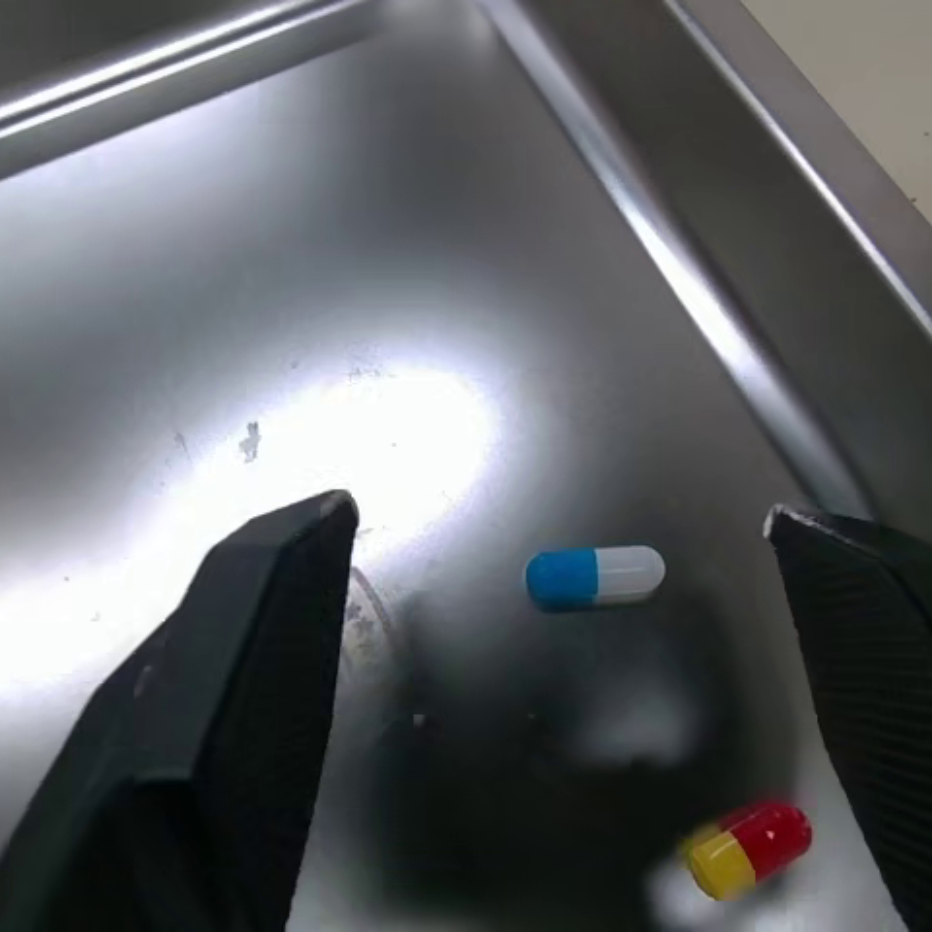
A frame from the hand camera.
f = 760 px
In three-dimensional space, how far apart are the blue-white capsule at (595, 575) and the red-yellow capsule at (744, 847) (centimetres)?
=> It's about 4.4cm.
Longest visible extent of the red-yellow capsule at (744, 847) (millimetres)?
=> It's 18mm long.
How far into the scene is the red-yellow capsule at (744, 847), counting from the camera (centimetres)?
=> It's about 10.3cm away.
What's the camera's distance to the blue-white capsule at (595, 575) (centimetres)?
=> I'd estimate 12.2cm.
